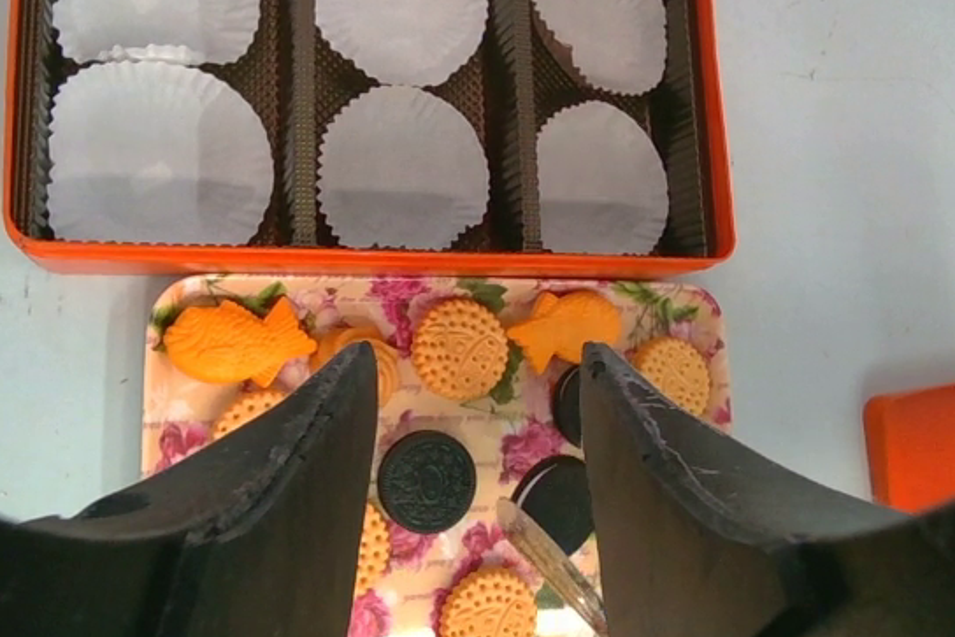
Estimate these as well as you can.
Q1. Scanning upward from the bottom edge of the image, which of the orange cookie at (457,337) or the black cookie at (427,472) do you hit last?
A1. The orange cookie

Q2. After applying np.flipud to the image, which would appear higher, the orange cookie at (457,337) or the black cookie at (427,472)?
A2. The black cookie

